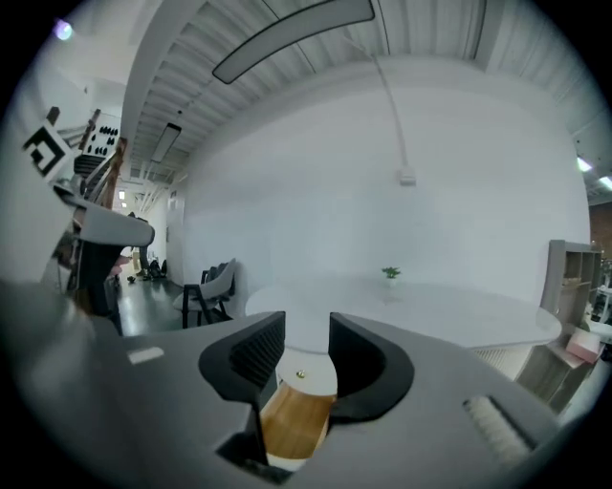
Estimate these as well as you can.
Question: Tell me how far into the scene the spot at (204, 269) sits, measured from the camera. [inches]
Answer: Its depth is about 60.7 in.

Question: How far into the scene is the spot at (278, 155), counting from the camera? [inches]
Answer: I'd estimate 39.9 in.

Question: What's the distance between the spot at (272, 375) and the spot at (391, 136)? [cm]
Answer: 105.2 cm or so.

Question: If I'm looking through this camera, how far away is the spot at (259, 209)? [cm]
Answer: It's 109.5 cm away.

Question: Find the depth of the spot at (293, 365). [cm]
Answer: I'd say 34.6 cm.

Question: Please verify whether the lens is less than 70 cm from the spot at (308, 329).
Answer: Yes

